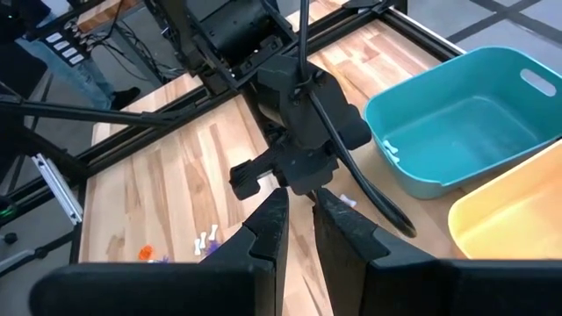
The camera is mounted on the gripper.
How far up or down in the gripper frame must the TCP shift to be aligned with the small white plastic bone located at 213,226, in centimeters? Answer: It's 20.6 cm down.
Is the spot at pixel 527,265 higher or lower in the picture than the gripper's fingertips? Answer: In the picture, the spot at pixel 527,265 appears lower than the gripper's fingertips.
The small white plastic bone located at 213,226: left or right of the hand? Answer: left
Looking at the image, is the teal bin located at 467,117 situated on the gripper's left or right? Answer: From what I can see, right.
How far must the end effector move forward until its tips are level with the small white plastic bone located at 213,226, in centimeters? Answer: About 28.4 cm, forward only.
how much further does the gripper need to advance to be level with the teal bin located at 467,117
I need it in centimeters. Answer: Roughly 30.1 cm.
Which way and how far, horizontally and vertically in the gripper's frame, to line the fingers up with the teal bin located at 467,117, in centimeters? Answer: Shift 25.8 cm right and 3.4 cm down.
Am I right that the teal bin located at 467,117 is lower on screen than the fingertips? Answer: No.
